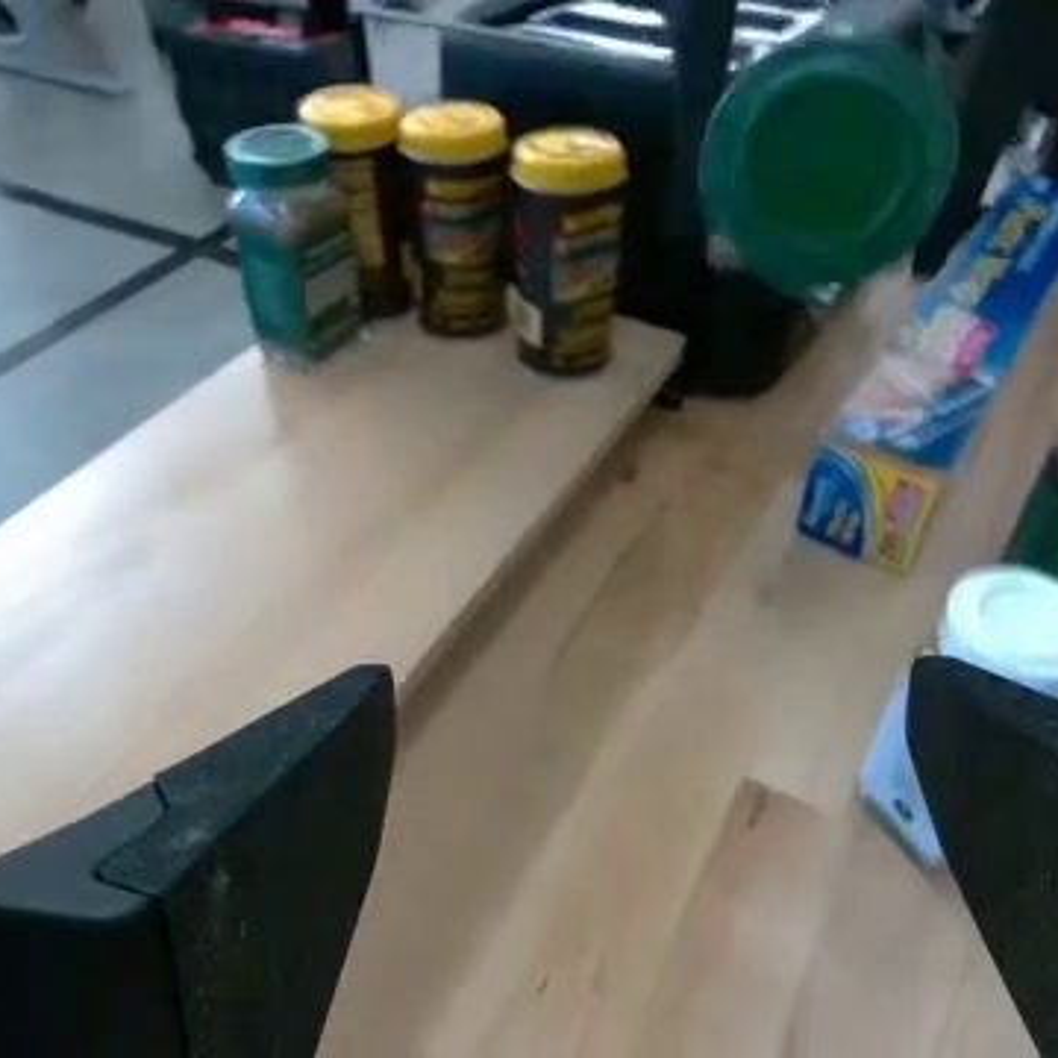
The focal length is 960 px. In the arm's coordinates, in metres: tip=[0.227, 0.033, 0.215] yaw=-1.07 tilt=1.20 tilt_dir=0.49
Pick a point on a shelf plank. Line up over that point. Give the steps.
Shelf plank: pixel (195, 559)
Where the gripper would land: below the image
Gap right in the image: about -0.155 m
Gap up in the image: about 0.216 m
Image right, in the arm's axes = (cos(yaw), sin(yaw)) = (cos(-1.07), sin(-1.07)) = (0.480, -0.877)
Image up, in the arm's axes = (-sin(yaw), cos(yaw)) = (0.877, 0.480)
Move = gap right * image right + gap up * image up = -0.155 * (0.480, -0.877) + 0.216 * (0.877, 0.480) = (0.115, 0.240) m
Target = tip + move = (0.227, 0.033) + (0.115, 0.240) = (0.342, 0.273) m
Distance to move = sqrt(0.115^2 + 0.240^2) = 0.266 m
Lined up to begin with (within 0.02 m)? 0.266 >= 0.02, so no
